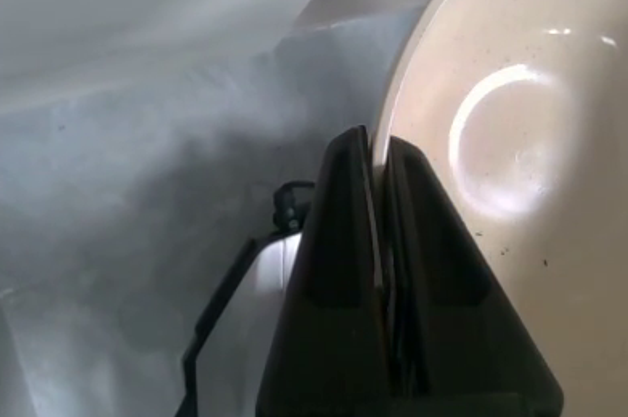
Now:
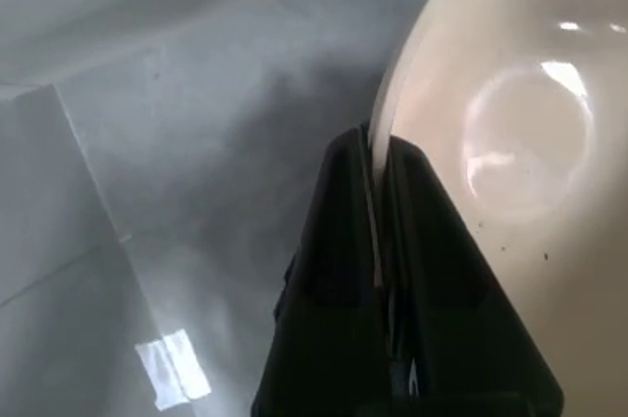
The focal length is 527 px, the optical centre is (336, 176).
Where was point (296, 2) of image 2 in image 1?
[210, 72]
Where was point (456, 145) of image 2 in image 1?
hidden
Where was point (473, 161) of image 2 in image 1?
hidden
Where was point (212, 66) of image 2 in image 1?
[123, 123]
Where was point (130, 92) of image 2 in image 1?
[32, 141]
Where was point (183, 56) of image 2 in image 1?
[93, 111]
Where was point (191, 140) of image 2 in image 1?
[92, 193]
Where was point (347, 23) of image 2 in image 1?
[256, 96]
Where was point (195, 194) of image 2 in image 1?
[89, 249]
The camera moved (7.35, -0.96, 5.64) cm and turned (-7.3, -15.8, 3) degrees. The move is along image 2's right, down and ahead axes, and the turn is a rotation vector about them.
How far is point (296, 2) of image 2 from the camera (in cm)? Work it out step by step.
In image 1: (210, 72)
Lens distortion: small
With the camera's turn undone = (210, 72) rotated by (7.3, 15.8, -3) degrees = (349, 7)
Parallax in x = 349 − 296 = 53 px
Pixels from centre = 349 − 336 = 13 px
Depth = (focal length × move right − pixels from centre × move ahead) / parallax = (527 × 7.35 − 13 × 5.64) / 53 = (3873.45 − 73.32) / 53 = 3800.13 / 53 = 71.7 cm
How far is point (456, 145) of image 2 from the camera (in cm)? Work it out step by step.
In image 1: hidden, so can't triangulate
Estimated depth ≈ 18.0 cm
